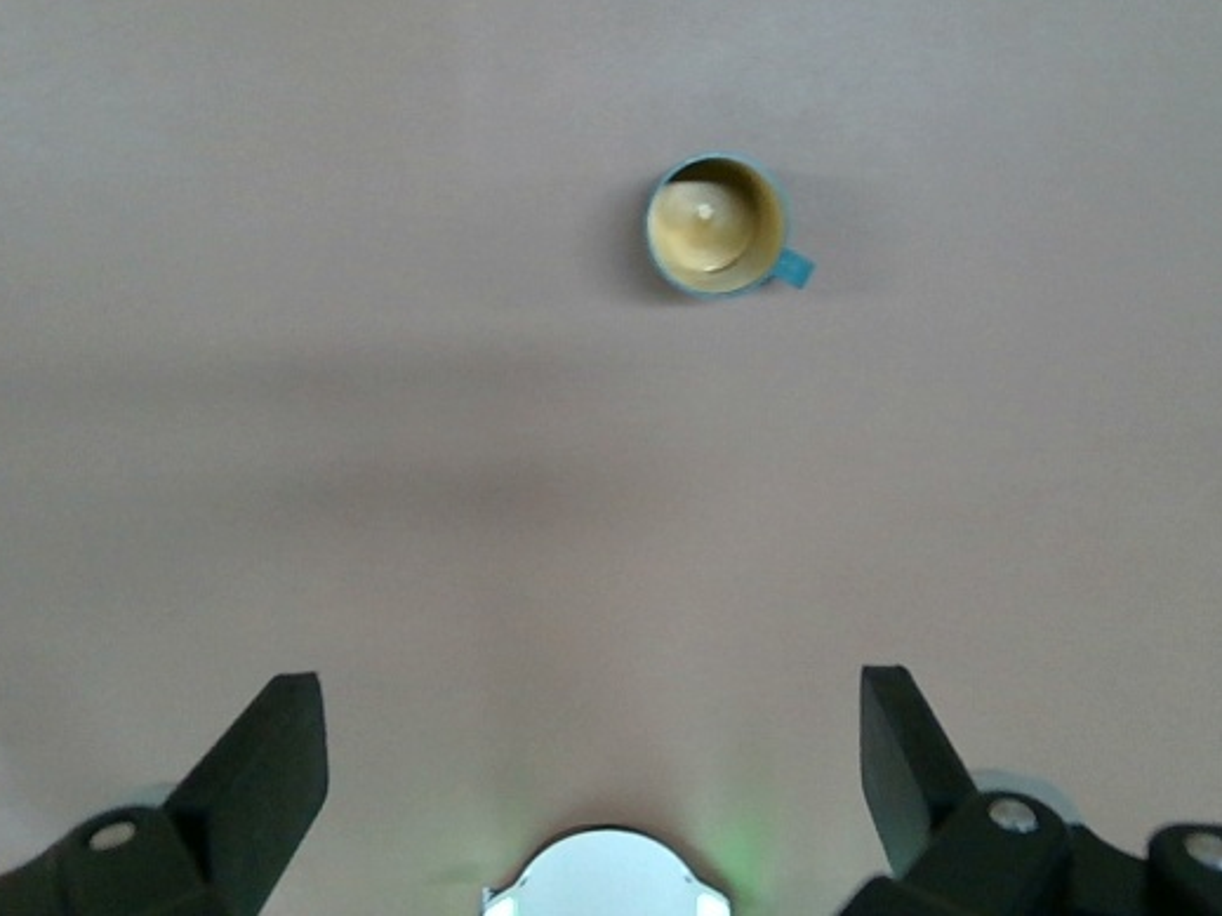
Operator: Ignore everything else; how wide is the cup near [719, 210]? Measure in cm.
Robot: about 9.2 cm
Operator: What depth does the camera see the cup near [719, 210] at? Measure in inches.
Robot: about 23.9 in
